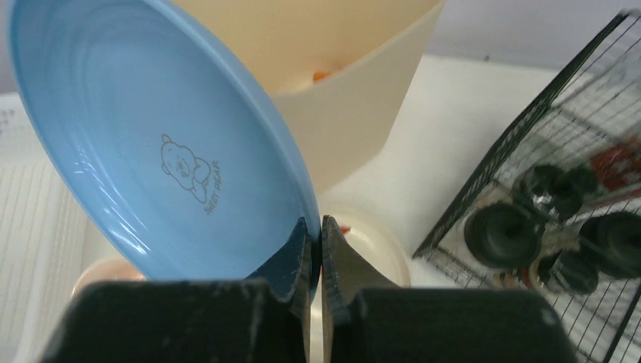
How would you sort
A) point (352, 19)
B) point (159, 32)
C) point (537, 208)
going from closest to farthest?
point (159, 32) → point (537, 208) → point (352, 19)

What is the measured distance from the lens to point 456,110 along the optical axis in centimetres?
52.5

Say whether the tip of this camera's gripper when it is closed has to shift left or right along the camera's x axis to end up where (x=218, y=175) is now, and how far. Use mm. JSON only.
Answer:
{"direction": "left", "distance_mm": 51}

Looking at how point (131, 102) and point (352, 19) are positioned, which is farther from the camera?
point (352, 19)

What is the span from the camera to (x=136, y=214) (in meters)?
0.209

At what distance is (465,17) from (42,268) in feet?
2.148

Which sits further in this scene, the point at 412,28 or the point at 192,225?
the point at 412,28

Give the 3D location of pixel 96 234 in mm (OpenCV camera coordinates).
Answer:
(-327, 73, 470)

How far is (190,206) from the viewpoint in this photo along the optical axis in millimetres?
190

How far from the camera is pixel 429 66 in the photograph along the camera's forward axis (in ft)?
1.828

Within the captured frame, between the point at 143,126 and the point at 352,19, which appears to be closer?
the point at 143,126

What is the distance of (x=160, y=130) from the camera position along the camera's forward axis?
0.165 metres

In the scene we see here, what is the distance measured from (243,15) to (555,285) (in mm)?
446

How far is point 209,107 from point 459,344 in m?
0.136

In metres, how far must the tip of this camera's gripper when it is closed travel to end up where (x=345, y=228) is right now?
0.313

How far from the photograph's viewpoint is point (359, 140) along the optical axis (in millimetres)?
388

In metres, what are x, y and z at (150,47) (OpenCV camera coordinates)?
(-0.071, -0.057, 0.135)

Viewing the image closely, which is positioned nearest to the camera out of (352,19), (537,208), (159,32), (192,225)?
(159,32)

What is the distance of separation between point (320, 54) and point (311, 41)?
0.099 ft

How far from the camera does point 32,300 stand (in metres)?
0.343

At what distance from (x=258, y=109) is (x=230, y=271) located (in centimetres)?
12.9

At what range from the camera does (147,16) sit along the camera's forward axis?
0.123 metres

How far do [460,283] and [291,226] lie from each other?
349 mm

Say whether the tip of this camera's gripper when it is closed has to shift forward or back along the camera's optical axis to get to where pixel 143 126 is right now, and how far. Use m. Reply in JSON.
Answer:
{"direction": "forward", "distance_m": 0.020}

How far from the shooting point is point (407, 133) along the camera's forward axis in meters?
0.514

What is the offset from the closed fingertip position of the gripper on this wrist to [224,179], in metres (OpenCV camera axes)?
(-0.047, -0.020, 0.016)

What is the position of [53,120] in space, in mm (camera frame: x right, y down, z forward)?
(-152, -36, 183)
